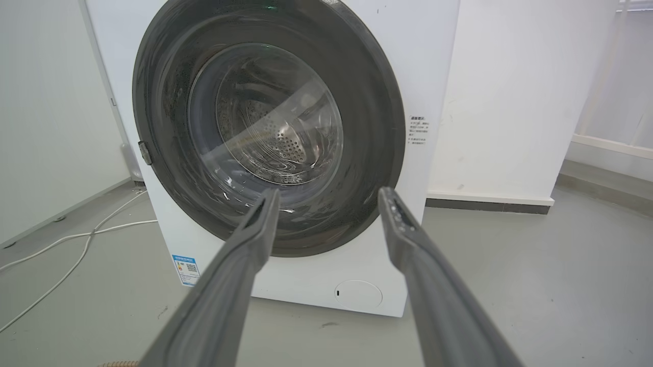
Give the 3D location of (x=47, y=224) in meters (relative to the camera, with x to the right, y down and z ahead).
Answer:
(-1.115, 0.173, 0.956)

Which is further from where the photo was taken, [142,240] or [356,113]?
[142,240]

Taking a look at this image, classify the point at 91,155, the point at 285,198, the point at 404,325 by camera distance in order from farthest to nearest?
the point at 91,155 → the point at 404,325 → the point at 285,198

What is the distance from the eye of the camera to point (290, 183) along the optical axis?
1.761ft

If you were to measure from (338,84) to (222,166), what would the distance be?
303mm

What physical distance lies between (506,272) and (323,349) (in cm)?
62.3

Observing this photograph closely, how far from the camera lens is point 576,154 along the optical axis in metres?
1.132

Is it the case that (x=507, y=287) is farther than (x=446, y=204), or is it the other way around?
(x=446, y=204)

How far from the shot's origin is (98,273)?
81.0 centimetres

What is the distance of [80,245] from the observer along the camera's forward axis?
933 millimetres

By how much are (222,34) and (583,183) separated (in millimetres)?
1637

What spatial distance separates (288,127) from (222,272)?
450mm

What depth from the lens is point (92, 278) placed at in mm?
786

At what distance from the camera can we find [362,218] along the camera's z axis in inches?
17.57

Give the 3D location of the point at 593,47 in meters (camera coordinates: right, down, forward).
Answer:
(0.858, -0.426, 0.736)

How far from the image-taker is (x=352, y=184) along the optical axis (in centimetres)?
43.8

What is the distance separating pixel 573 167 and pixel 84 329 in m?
1.985

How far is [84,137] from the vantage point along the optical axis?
1058mm

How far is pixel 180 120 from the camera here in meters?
0.470

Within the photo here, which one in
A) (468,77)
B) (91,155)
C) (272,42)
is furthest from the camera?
(91,155)

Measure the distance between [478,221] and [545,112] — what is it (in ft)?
1.526

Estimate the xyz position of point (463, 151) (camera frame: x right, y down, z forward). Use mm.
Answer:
(543, -118, 964)

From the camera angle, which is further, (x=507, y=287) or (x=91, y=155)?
(x=91, y=155)
